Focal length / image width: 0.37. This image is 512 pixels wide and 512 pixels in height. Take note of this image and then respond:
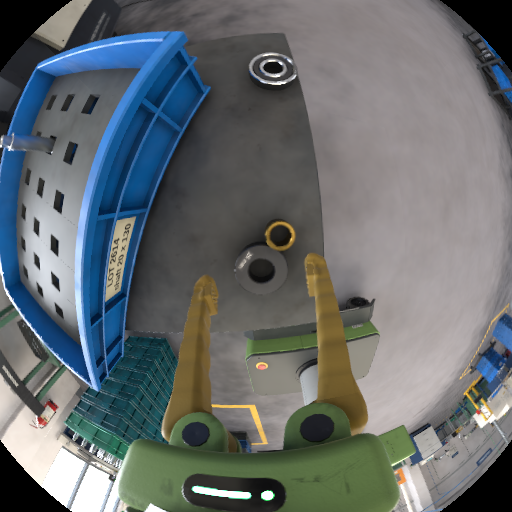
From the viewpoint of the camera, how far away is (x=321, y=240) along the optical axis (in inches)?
7.73

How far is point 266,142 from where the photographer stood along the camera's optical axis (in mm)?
168

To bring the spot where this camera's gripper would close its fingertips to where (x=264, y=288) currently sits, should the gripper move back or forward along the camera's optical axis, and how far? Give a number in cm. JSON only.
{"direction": "forward", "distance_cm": 2.1}

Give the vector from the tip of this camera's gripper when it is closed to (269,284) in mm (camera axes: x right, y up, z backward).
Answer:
(10, -10, -19)

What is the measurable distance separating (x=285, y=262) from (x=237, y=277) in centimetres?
5.0

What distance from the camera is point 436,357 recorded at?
1.076m

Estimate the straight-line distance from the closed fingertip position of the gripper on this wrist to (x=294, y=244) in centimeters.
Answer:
5.5

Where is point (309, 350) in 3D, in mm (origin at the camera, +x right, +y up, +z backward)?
(209, -369, -658)

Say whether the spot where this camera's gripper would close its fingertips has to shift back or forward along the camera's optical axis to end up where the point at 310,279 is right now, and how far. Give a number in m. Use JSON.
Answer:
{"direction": "back", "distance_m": 0.041}

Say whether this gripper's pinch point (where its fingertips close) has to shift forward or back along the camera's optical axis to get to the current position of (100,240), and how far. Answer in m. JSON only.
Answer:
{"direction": "back", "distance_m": 0.046}

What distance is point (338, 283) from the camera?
0.835m

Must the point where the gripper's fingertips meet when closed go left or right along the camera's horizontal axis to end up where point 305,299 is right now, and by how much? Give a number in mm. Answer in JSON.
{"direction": "right", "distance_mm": 55}

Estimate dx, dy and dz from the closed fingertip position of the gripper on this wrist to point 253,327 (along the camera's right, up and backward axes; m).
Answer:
(-0.007, -0.071, -0.057)

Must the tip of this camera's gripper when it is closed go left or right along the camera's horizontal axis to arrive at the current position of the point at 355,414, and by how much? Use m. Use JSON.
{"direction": "right", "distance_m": 0.024}

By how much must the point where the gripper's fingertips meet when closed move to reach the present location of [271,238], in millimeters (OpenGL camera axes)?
(12, 37, -24)

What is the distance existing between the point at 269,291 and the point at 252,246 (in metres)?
0.051

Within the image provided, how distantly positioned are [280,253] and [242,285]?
1.99 inches

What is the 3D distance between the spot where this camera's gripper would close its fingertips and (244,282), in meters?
0.026

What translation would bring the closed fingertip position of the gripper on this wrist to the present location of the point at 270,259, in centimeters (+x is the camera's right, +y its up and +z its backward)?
(1.0, 1.6, -1.2)

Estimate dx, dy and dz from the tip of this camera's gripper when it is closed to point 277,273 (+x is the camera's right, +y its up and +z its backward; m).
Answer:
(0.018, 0.002, -0.016)
